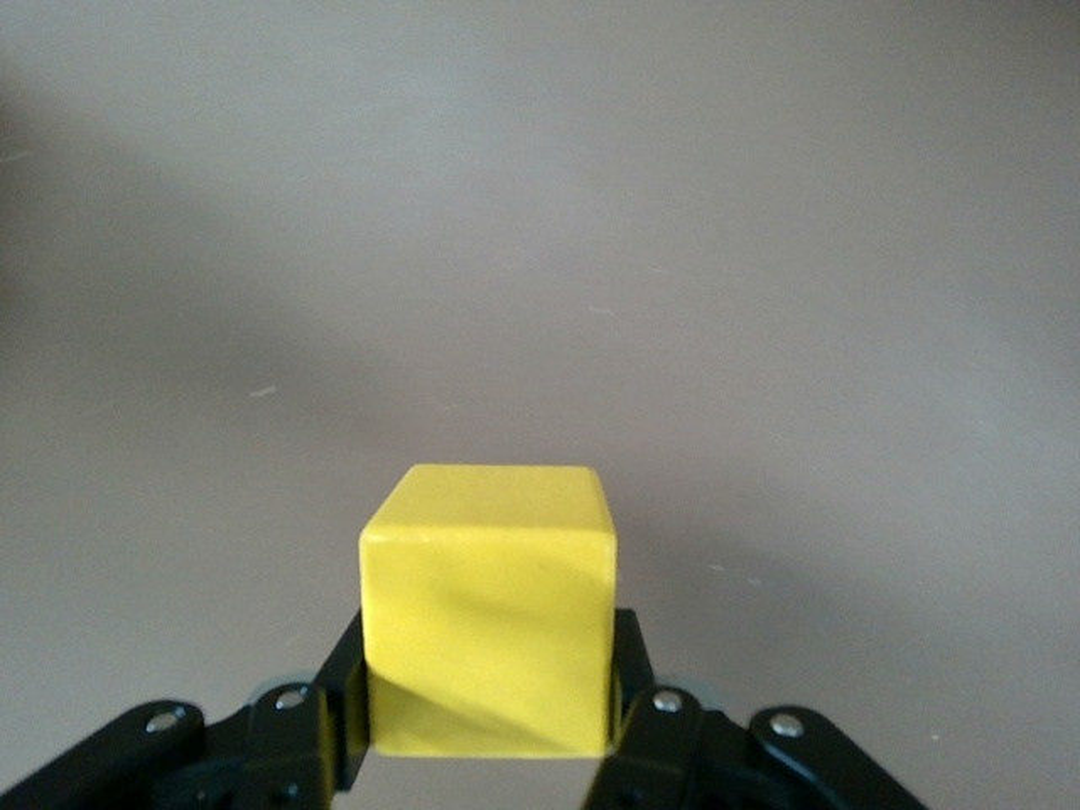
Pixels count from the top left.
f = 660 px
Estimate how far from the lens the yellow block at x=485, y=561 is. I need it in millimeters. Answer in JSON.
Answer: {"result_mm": 124}
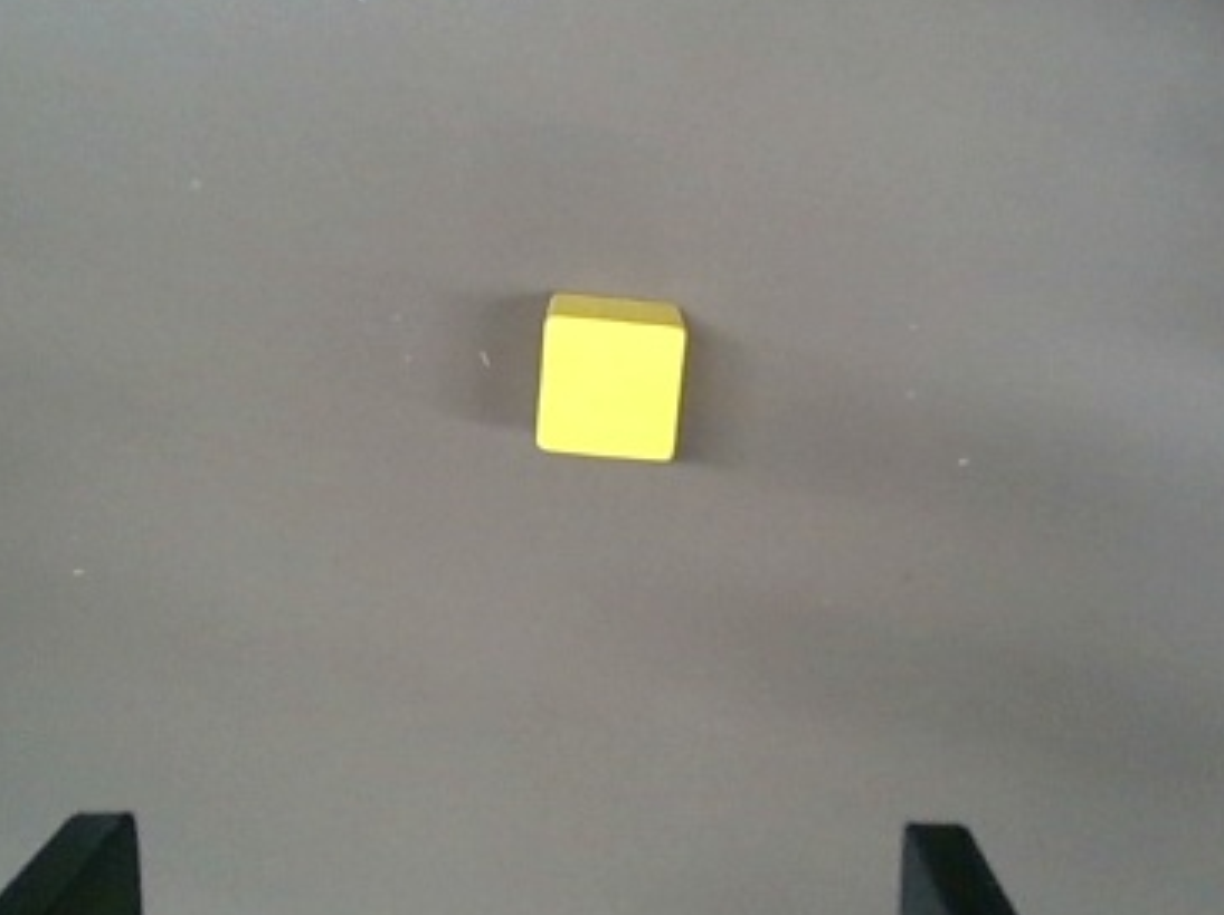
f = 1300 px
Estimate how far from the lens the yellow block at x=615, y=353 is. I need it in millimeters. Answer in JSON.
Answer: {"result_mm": 454}
